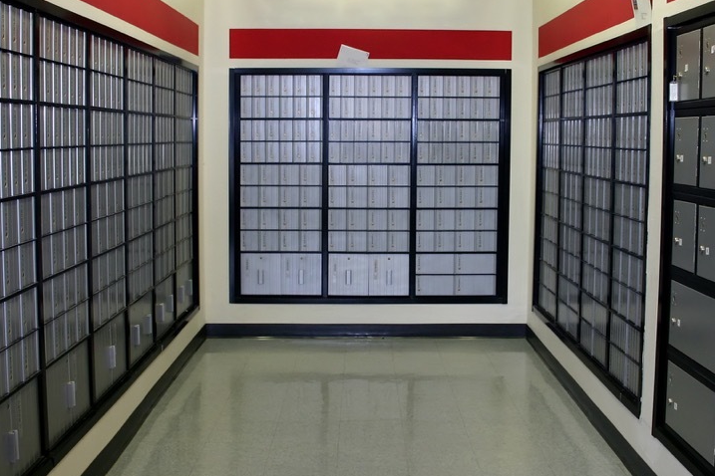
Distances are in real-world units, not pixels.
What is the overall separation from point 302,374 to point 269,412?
2.46 feet

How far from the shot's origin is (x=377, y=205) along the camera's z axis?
6122 millimetres

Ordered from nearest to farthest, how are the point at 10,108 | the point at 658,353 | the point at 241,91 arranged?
the point at 10,108 → the point at 658,353 → the point at 241,91

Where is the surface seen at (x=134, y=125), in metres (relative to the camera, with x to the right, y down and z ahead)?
(-1.25, -0.64, 4.16)

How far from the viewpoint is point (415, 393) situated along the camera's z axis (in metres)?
4.86

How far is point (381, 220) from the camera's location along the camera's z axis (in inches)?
242

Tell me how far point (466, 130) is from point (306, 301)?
1950 mm

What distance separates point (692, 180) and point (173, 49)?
3454 mm

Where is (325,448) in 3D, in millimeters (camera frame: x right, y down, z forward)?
(-166, 1117, 3992)

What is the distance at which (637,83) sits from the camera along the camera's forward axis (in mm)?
3669

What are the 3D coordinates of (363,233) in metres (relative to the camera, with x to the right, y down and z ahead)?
(0.05, -0.04, 6.16)

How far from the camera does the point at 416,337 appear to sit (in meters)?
6.25

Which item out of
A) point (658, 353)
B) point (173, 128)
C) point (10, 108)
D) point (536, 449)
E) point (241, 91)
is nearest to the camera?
point (10, 108)

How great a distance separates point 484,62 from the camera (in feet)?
19.4

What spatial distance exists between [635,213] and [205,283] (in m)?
3.67

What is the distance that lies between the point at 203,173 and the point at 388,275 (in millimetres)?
1741

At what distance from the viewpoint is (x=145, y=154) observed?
441 cm

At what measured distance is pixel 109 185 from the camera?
3.80m

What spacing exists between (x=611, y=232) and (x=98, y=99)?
9.22 feet

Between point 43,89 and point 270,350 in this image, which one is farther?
point 270,350

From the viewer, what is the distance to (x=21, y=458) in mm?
2916

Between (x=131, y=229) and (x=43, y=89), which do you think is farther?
(x=131, y=229)

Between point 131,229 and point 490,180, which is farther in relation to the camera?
point 490,180
